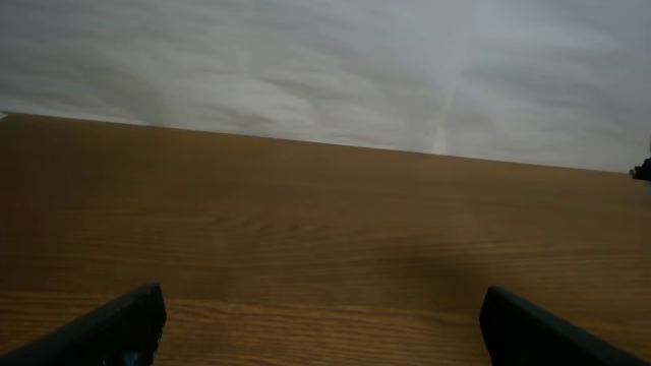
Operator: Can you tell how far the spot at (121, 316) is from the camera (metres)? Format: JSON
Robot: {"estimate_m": 0.079}
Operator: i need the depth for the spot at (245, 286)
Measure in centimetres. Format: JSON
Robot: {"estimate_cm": 31.6}
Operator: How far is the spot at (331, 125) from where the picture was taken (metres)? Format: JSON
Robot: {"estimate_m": 0.628}
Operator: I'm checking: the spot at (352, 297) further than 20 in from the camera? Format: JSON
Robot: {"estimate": false}
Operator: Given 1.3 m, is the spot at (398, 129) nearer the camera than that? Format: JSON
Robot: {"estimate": true}
